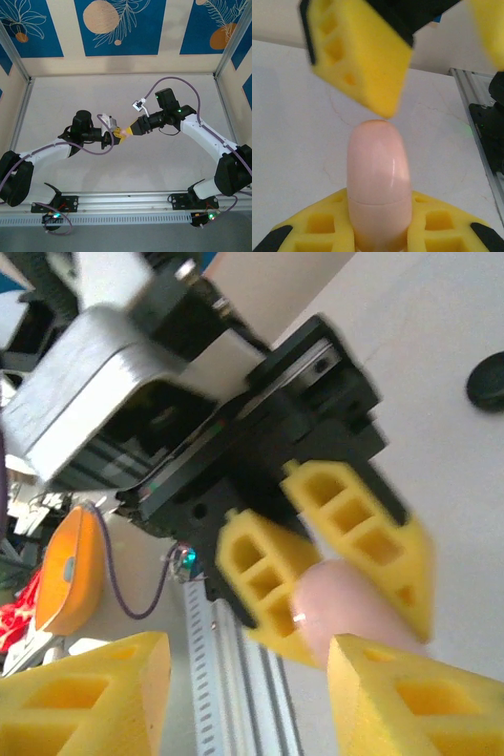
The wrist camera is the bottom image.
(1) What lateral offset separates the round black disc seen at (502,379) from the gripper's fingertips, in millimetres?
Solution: 190 to the right
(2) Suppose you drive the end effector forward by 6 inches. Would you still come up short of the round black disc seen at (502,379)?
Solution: Yes.
